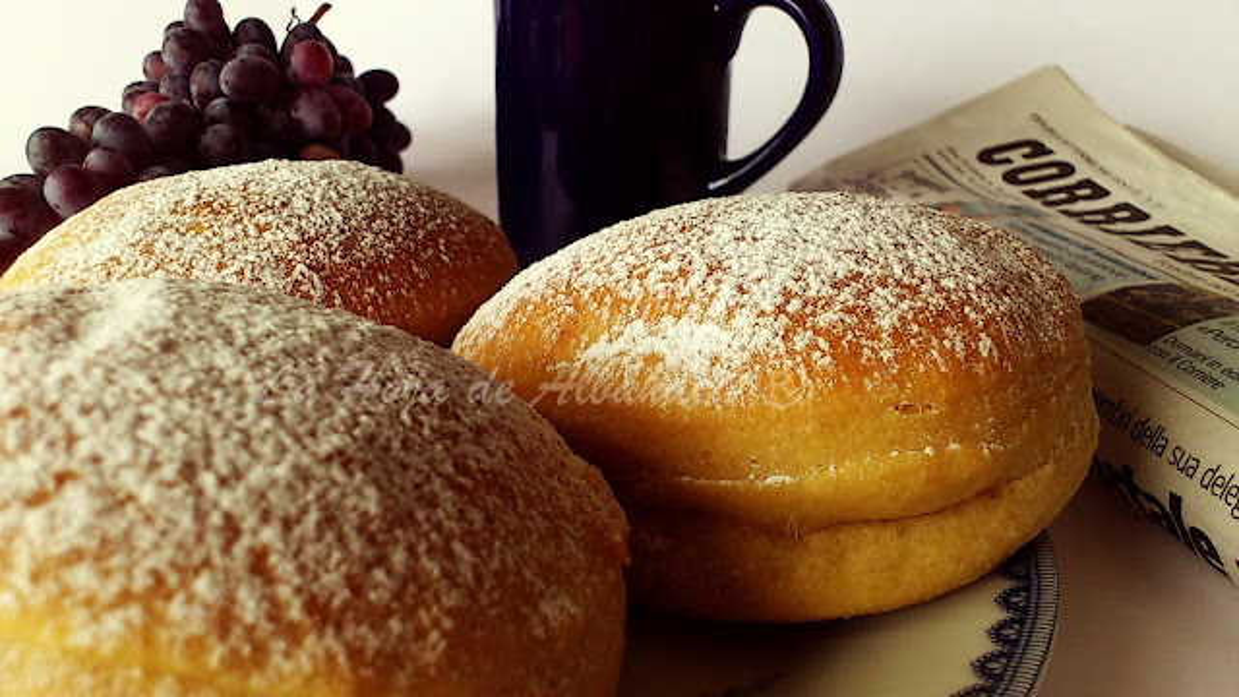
the golden brown doughnut at (x=802, y=397) observed depth = 272 millimetres
estimated 3D distance, the spot at (x=173, y=392) to the golden brown doughnut at (x=802, y=397) = 91 millimetres
more distant of the spot at (x=231, y=469) / the spot at (x=740, y=481) = the spot at (x=740, y=481)
the spot at (x=173, y=392) depth (from camera) = 235 millimetres
depth of the spot at (x=876, y=260) = 288 millimetres
the spot at (x=740, y=481) to the spot at (x=876, y=260) straight line = 42 millimetres
